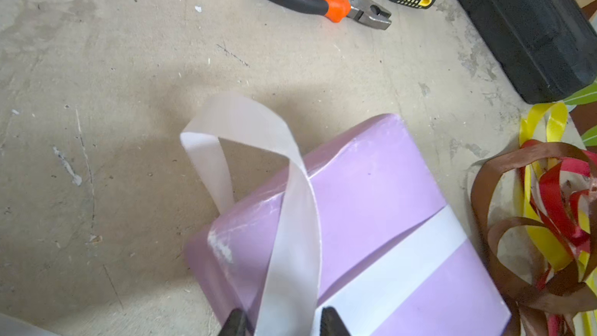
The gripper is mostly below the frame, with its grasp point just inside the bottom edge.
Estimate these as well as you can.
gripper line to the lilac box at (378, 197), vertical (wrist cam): up 0.020 m
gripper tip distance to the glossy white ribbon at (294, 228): 0.033 m
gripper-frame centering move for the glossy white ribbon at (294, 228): right 0.003 m, up 0.022 m
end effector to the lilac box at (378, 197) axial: 0.051 m
